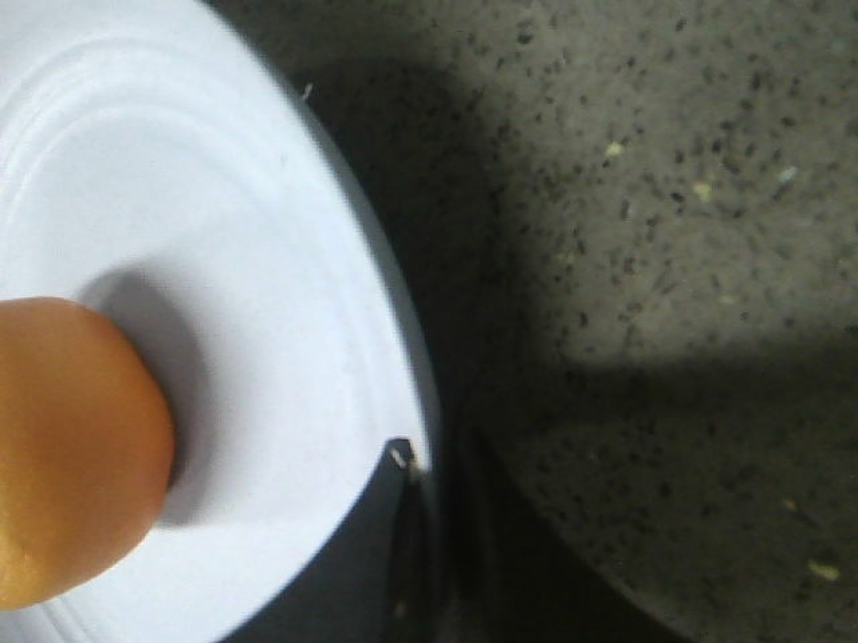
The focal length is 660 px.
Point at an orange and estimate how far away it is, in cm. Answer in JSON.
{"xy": [85, 415], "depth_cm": 13.5}
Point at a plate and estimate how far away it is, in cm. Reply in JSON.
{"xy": [180, 200], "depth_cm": 14.6}
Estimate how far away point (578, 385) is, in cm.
12.2
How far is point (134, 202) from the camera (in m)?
0.15
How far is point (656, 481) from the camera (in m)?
0.11
